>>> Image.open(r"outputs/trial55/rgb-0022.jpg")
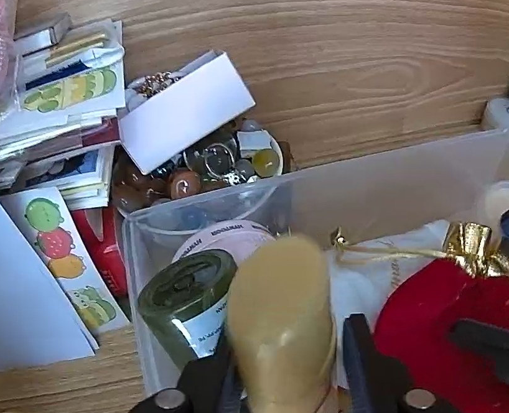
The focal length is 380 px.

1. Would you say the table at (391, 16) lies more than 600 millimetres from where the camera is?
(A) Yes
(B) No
(B)
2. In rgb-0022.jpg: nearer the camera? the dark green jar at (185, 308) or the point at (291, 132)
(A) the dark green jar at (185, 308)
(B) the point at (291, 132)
(A)
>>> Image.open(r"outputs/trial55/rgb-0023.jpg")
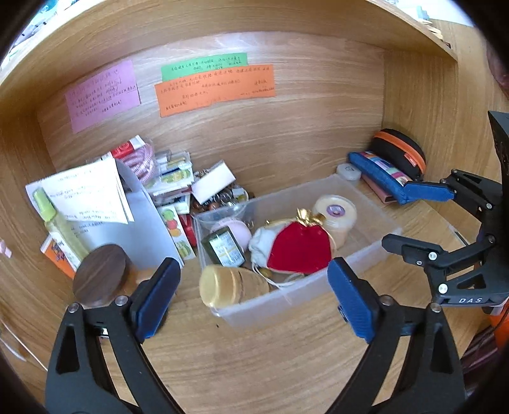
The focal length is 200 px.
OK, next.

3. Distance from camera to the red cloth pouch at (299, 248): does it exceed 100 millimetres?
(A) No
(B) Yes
(B)
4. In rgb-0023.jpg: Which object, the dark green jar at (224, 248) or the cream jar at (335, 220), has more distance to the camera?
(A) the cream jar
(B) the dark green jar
(A)
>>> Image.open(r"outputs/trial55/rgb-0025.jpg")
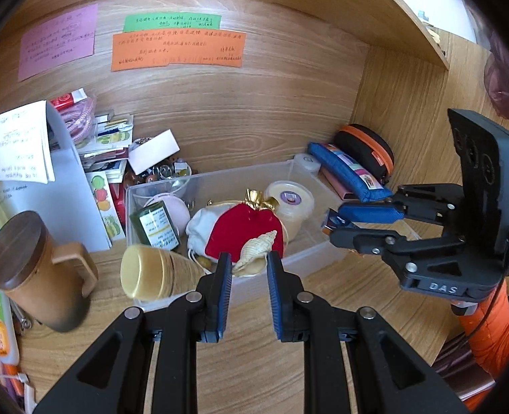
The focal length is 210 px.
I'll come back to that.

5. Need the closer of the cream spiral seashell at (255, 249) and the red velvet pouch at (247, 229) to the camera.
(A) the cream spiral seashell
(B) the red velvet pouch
(A)
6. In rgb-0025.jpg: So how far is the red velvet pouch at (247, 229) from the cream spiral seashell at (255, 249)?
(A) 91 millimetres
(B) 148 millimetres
(A)
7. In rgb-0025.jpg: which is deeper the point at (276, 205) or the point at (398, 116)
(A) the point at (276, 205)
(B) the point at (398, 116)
(B)
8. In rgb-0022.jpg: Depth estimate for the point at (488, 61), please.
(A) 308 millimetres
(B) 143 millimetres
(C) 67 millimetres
(A)
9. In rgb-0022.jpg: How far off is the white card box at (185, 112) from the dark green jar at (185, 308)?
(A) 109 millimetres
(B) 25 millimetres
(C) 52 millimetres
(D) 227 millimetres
(A)
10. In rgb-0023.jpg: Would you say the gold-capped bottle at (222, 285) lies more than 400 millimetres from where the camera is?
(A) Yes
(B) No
(B)
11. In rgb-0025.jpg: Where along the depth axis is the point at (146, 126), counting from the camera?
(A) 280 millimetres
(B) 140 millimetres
(A)
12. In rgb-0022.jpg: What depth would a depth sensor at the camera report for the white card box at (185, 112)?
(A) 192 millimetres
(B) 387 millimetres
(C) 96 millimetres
(A)
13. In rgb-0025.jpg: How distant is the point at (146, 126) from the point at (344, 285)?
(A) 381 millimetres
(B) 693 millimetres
(A)
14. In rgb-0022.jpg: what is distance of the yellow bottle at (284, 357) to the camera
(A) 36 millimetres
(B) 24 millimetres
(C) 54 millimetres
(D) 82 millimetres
(D)
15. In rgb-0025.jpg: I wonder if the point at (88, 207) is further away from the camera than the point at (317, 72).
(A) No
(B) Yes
(A)
